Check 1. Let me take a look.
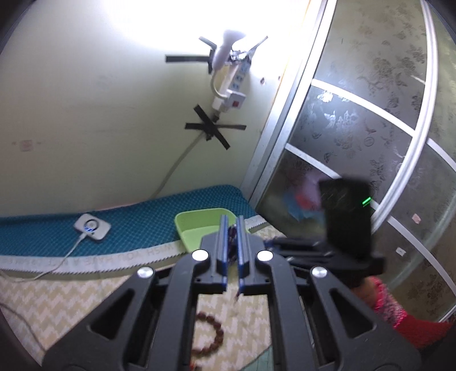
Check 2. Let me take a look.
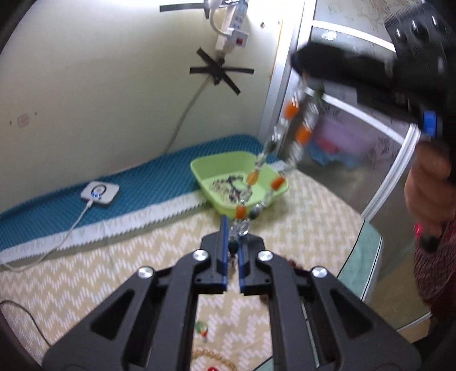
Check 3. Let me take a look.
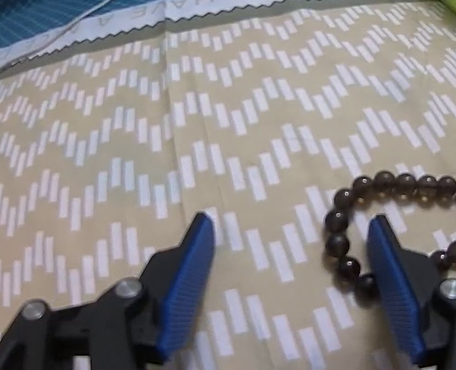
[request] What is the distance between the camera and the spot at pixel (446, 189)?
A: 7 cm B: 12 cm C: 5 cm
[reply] B
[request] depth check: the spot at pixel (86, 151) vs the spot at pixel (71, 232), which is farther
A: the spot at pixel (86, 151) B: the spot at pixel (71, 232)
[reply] A
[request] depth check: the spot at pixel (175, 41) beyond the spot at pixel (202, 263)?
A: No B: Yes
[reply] B
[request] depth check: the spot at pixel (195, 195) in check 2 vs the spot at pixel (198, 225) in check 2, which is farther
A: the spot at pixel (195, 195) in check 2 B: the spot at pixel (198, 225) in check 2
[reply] A
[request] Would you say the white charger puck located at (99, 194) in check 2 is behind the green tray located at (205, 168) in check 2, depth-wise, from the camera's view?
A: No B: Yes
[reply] A
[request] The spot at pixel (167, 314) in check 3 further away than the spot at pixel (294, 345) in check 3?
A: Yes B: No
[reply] B
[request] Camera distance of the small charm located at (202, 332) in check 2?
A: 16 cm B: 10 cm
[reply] A
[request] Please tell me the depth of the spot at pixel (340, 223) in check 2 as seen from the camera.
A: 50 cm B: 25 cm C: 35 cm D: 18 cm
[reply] C
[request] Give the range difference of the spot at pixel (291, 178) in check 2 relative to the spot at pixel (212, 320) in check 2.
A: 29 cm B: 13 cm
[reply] A
